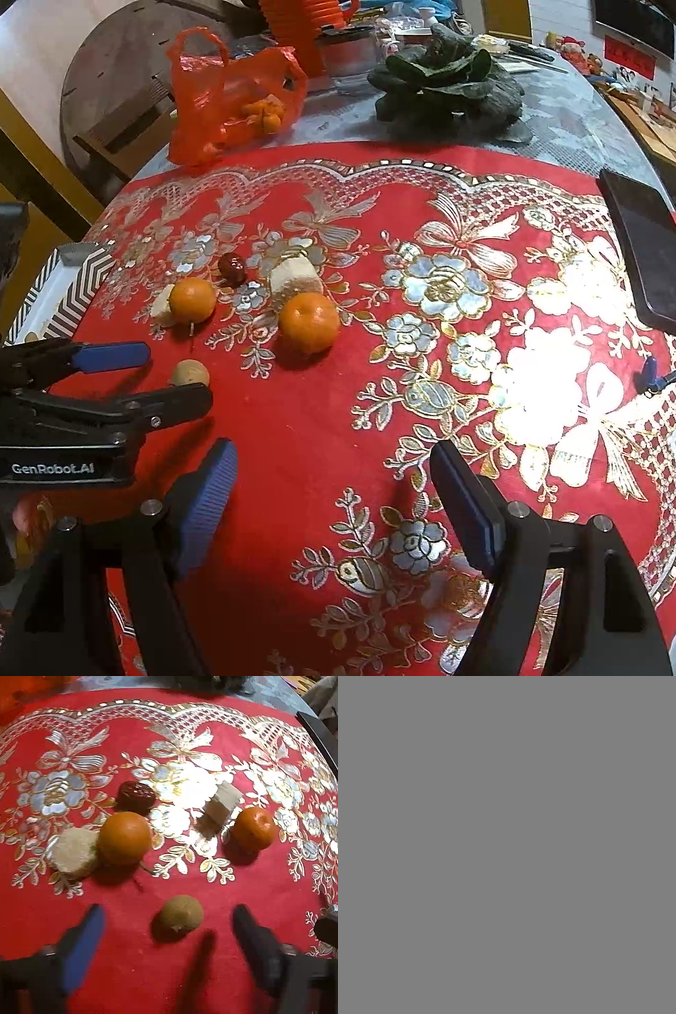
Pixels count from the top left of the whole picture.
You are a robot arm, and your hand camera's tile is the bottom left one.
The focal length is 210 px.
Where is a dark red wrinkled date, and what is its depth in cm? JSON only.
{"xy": [136, 797], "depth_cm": 14.3}
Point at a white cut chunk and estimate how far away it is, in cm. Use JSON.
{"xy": [222, 806], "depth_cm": 13.8}
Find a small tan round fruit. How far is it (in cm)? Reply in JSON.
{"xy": [178, 917], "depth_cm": 11.4}
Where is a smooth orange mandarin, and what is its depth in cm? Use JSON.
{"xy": [124, 838], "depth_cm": 11.5}
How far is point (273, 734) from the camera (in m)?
0.22
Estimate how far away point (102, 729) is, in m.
0.18
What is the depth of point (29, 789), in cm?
14.8
